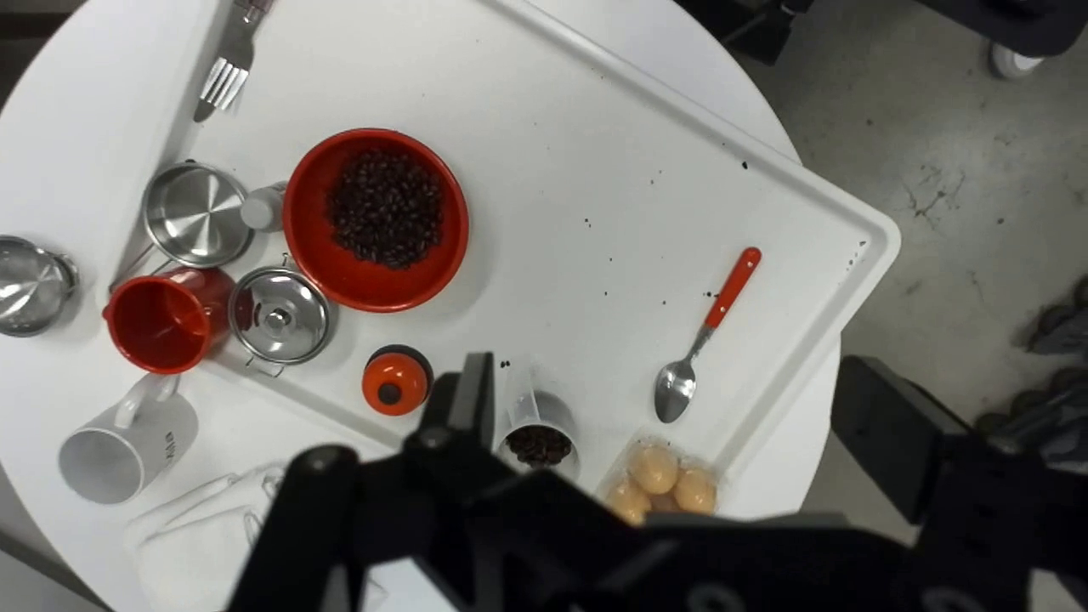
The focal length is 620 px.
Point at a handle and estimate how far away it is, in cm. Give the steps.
Pixel: (750, 257)
Edges: (708, 328), (756, 248)
Size in the image = sqrt((756 - 708)^2 + (328 - 248)^2) = 93 px
Actual size ≈ 8.9 cm
Distance from the camera = focal length * actual size / size in the image = 620 * 8.9 / 93 = 59.3 cm
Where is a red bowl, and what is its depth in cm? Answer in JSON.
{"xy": [371, 287], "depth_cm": 59.8}
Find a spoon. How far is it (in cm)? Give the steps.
Pixel: (674, 385)
Edges: (659, 418), (740, 256)
Size in the image = sqrt((740 - 659)^2 + (418 - 256)^2) = 181 px
Actual size ≈ 18.3 cm
Distance from the camera = focal length * actual size / size in the image = 620 * 18.3 / 181 = 62.7 cm
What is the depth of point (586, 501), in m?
0.093
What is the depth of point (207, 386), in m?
0.667
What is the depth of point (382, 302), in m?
0.582
